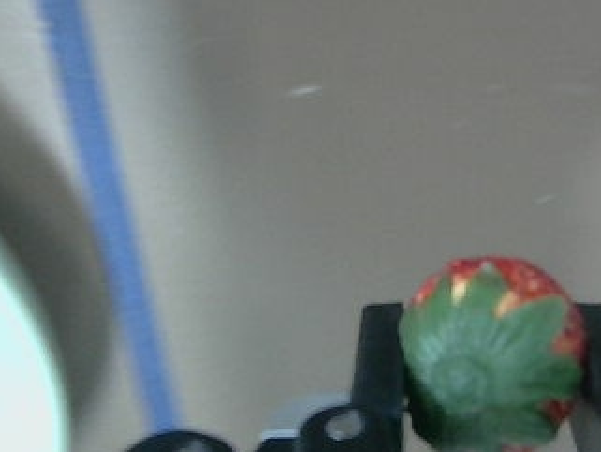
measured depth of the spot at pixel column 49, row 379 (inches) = 8.9
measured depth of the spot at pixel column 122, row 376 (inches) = 10.0
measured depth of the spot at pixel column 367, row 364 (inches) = 5.3
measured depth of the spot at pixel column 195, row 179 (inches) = 8.4
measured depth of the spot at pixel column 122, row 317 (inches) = 9.5
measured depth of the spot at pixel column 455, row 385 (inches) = 5.0
